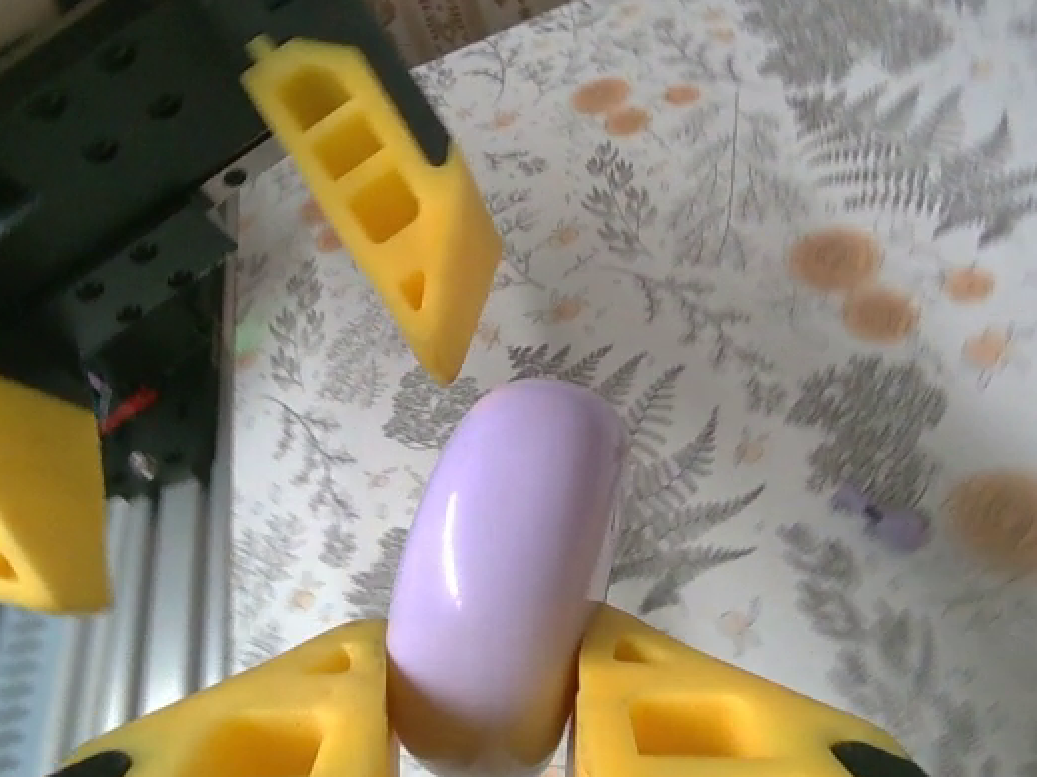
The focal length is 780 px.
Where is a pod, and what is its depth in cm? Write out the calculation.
Pixel: (508, 548)
Endpoints: (402, 553), (594, 607)
Apparent size = √((594 − 402)² + (607 − 553)²) = 199 px
Actual size ≈ 2.1 cm
Depth = focal length × actual size ÷ apparent size = 780 × 2.1 ÷ 199 = 8.2 cm
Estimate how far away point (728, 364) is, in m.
0.35
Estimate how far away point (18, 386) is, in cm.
15.7
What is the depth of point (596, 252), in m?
0.43
